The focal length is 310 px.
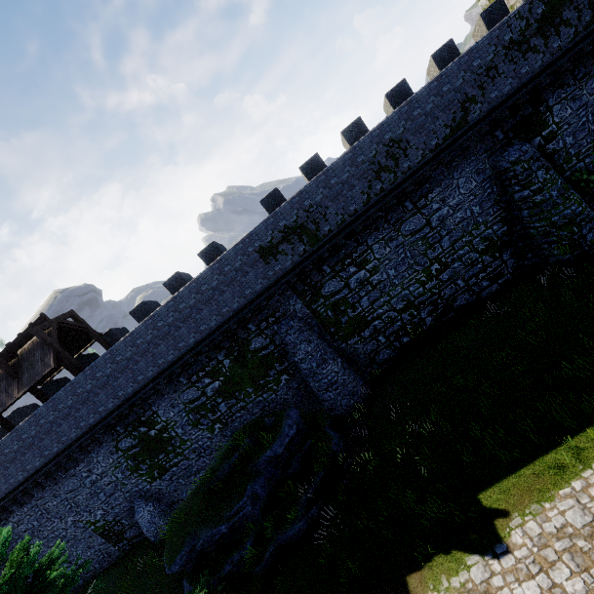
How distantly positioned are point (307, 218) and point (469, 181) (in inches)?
313

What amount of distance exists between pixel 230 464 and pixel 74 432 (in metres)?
9.90

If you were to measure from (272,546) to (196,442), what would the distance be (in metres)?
8.15

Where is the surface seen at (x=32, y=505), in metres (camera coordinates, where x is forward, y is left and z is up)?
(19.61, 16.34, -12.91)

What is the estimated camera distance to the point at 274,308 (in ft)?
53.5

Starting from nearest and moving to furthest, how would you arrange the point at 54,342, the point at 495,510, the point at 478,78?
the point at 495,510 < the point at 478,78 < the point at 54,342

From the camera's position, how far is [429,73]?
57.3 feet

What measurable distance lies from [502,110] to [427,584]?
17641mm

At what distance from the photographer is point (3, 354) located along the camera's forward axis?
1848 centimetres

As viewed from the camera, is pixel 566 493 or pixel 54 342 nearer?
pixel 566 493

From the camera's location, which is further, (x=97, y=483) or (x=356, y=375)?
(x=97, y=483)

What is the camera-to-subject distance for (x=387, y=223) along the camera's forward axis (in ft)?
49.9

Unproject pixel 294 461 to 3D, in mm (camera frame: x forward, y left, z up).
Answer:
(14040, 119, -7375)

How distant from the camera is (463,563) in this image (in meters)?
8.35

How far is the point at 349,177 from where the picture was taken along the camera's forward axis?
1408cm

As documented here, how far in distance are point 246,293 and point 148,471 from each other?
1305 centimetres

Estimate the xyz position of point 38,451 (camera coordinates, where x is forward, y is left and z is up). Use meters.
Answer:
(17.87, 14.58, -8.69)

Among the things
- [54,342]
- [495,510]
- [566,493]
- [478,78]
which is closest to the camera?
[566,493]

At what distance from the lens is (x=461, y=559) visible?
27.7 feet

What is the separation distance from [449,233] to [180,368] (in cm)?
1560

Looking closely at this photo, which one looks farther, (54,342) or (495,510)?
(54,342)

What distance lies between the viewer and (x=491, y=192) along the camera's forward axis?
14919mm

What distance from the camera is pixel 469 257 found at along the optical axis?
15803mm
